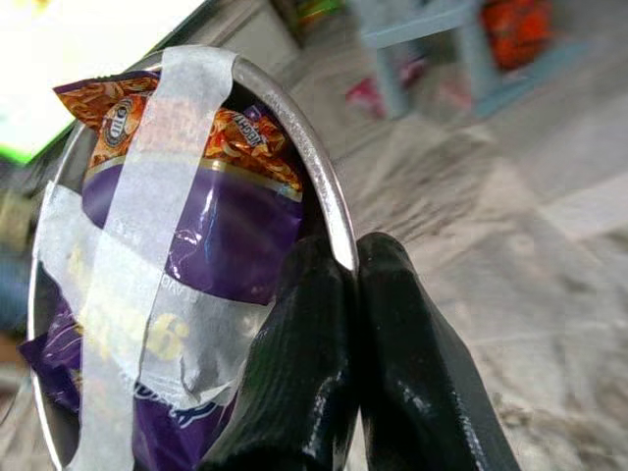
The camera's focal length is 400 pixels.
How far off is the bowl @ (x=337, y=214) from the surface at (x=519, y=134)? (in centimeters) Just the number.

102.2

How far off is the surface at (x=597, y=273) from the surface at (x=206, y=248)? (in centimeters) Just the number.

88.3

How far off is the surface at (x=94, y=363) from the surface at (x=497, y=51)? (in centimeters) Just the number.

112.9

How far off is the surface at (x=388, y=298) from the surface at (x=193, y=329)? (in centimeters) Just the number.

6.3

Say the depth of the surface at (x=597, y=273). (in centimeters) Just the number.

77.2

closer to camera: the bowl @ (x=337, y=214) or the surface at (x=388, y=298)?

surface at (x=388, y=298)

What distance is the surface at (x=94, y=363) from the camera at? (in centimeters) Just the number.

12.0

